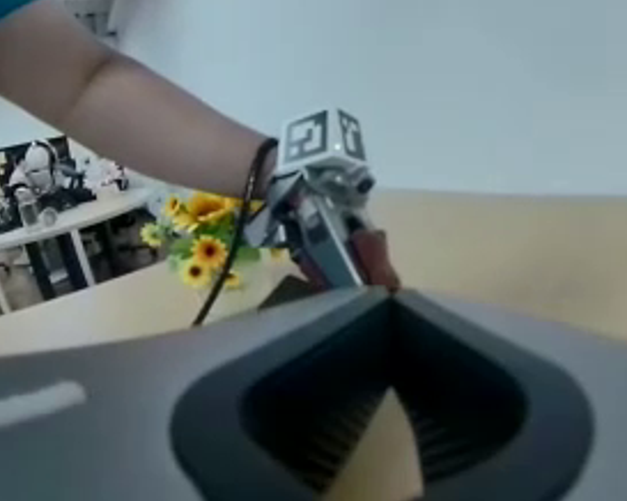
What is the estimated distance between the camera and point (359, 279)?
29.8cm

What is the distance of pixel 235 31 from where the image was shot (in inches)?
48.24

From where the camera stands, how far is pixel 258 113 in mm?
1315

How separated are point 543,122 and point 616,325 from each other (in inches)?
15.68

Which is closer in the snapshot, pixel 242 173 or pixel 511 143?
pixel 242 173

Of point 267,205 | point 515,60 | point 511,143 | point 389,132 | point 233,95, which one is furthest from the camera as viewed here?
point 233,95

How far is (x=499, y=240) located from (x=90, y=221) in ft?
4.84

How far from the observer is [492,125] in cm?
59.5

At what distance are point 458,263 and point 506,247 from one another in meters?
0.08

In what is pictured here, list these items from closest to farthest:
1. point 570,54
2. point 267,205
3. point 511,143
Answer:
1. point 267,205
2. point 570,54
3. point 511,143

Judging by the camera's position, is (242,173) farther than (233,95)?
No

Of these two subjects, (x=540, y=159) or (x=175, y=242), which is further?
(x=540, y=159)

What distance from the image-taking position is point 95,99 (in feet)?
1.00

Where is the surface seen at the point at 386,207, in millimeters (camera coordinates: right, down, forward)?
(163, -91, 772)

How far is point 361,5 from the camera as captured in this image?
2.301ft

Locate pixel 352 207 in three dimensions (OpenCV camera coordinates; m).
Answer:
(0.039, -0.042, 0.351)

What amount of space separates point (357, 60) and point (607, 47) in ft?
1.97

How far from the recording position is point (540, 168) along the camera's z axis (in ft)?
1.84

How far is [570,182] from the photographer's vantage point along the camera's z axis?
523 mm

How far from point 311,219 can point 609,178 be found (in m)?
0.53

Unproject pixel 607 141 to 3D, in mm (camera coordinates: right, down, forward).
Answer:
(490, -150, 436)

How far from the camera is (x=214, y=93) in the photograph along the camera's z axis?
5.212 ft

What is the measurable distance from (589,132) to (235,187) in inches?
22.38
